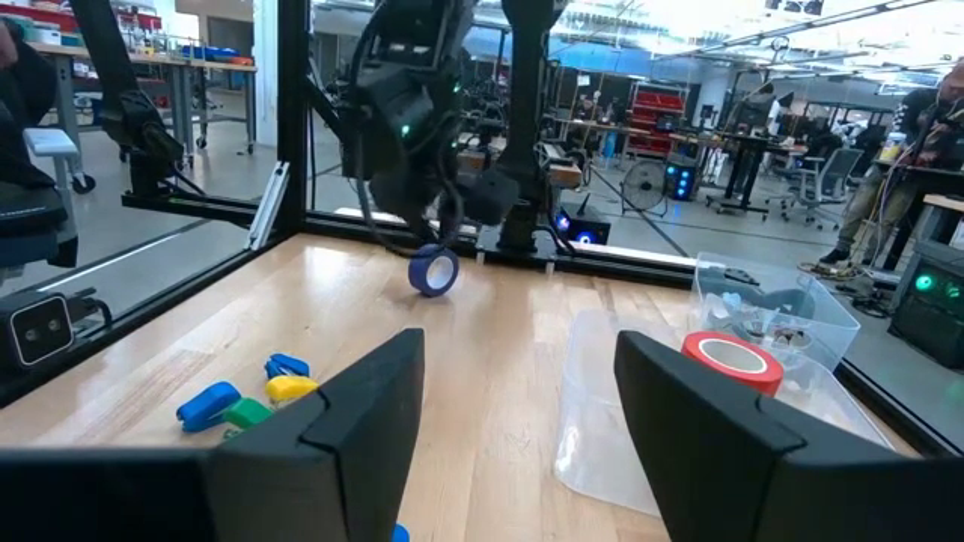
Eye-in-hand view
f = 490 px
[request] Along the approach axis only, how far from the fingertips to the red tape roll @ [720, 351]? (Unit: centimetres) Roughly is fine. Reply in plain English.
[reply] The fingertips would draw even with the red tape roll @ [720, 351] after a forward move of 20 cm.
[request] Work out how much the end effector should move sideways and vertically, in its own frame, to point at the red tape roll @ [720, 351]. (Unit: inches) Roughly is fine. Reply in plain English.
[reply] To center the red tape roll @ [720, 351] on the tool axis, the gripper moves 6 in right and 4 in down.
